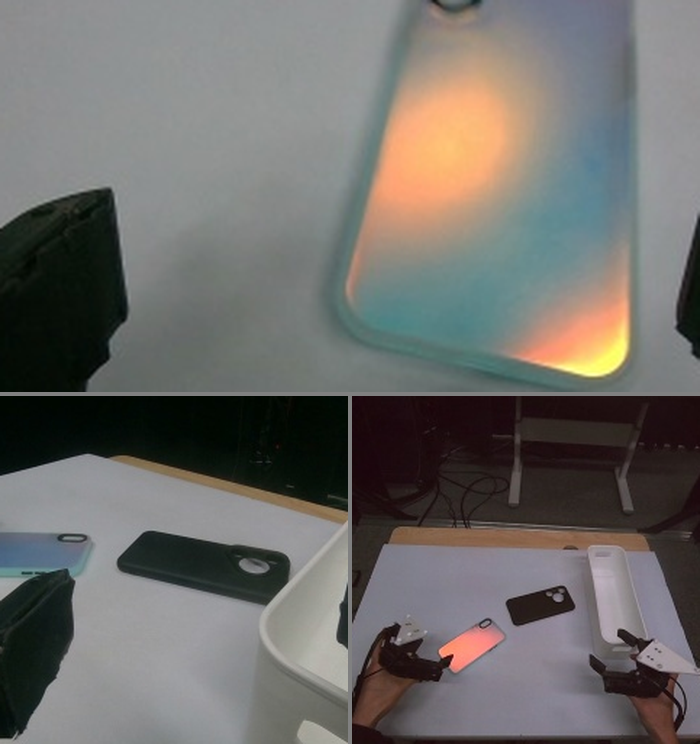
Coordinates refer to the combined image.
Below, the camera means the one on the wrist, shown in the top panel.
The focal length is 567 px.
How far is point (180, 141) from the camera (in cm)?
17.7
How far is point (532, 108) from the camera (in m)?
0.18
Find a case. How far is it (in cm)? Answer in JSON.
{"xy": [493, 165], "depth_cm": 17.3}
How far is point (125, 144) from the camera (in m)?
0.18
